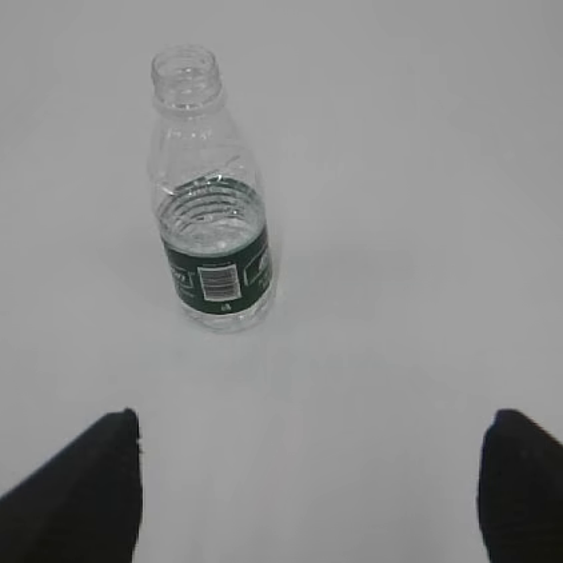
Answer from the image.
The picture puts the bottle at a depth of 315 millimeters.
A gripper closing on the bottle needs an opening of about 55 millimeters.
